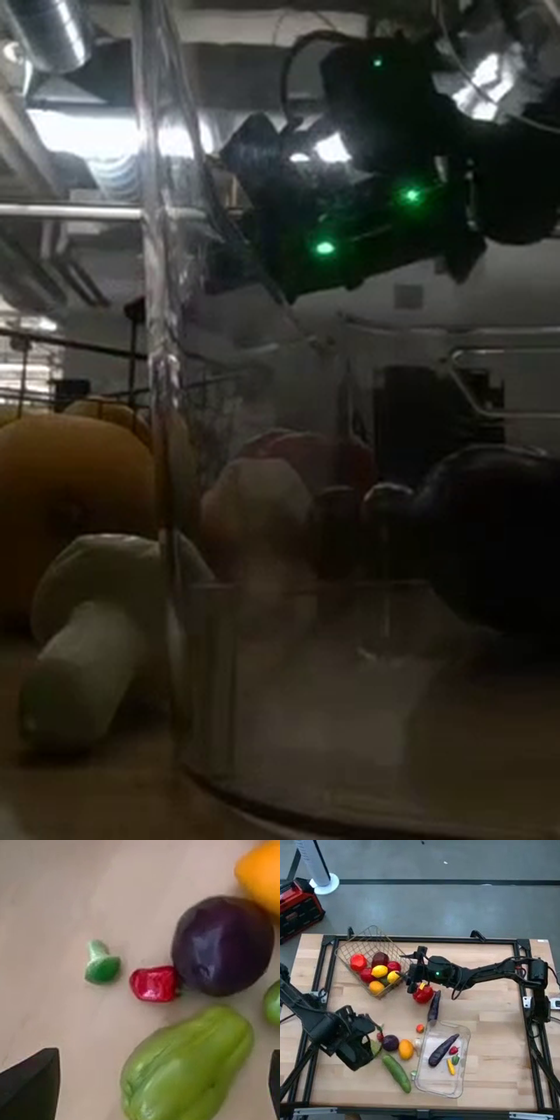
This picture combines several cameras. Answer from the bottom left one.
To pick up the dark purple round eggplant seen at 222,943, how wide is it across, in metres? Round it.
about 0.06 m
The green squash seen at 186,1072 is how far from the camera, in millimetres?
about 237 mm
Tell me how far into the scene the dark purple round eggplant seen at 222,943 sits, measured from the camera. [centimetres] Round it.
about 24 cm
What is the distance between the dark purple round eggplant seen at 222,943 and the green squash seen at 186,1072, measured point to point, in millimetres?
about 83 mm
